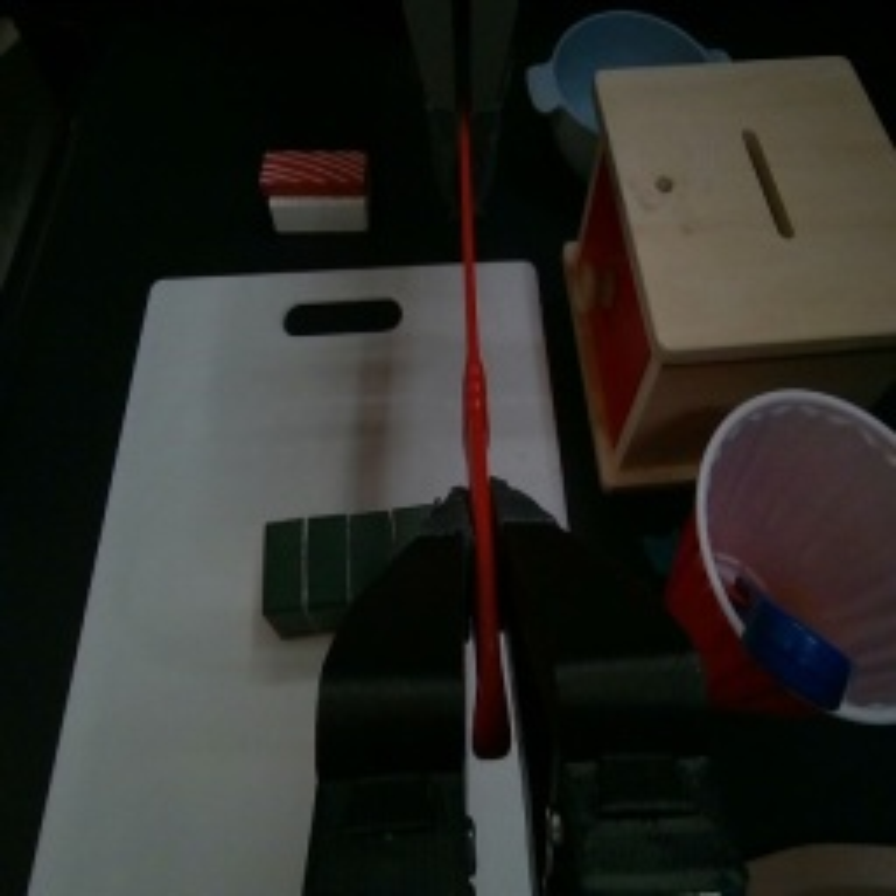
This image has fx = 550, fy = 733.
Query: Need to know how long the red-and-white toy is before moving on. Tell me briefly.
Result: Around 7.1 cm long.
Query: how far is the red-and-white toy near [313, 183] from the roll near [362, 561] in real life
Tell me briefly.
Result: Best guess: 21.2 cm.
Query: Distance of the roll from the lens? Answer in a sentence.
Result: It's roughly 27.3 cm from the lens.
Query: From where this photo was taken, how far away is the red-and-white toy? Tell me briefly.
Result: Close to 37.5 cm.
